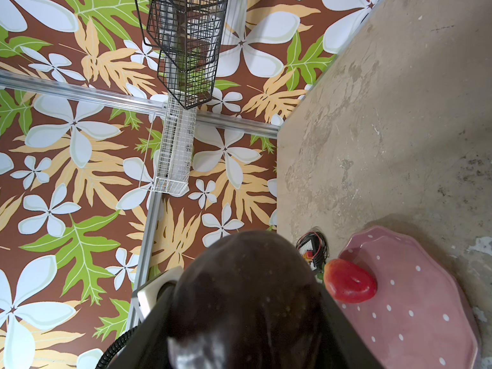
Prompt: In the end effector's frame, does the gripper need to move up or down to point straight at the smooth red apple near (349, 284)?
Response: Down

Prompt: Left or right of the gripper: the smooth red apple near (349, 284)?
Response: Right

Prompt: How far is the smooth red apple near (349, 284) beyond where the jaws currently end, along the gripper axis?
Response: 158 mm

